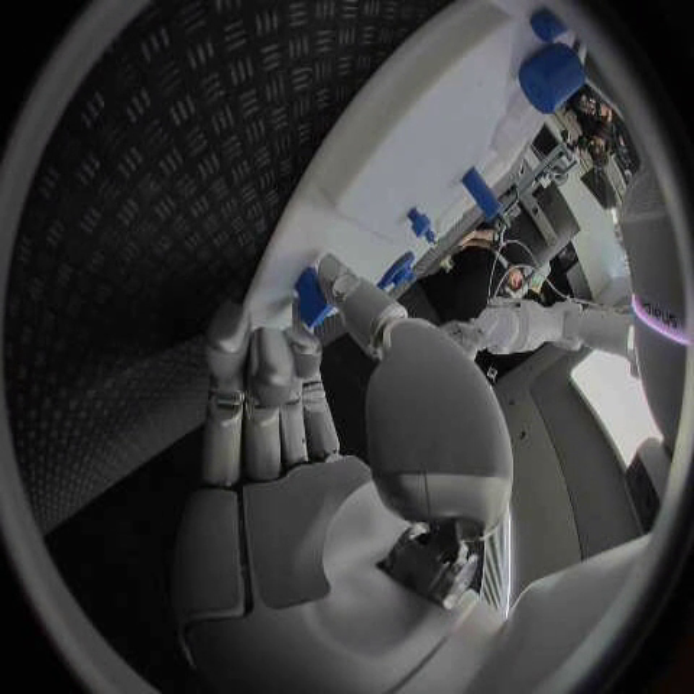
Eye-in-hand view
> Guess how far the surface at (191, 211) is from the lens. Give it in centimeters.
4.8 cm
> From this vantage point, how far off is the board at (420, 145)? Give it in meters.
0.063 m
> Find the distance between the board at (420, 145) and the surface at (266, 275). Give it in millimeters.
91 mm
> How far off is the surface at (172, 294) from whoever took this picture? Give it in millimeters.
64 mm
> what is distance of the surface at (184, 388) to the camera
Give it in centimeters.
12.1 cm
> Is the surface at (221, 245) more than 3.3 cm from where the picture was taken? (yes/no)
yes
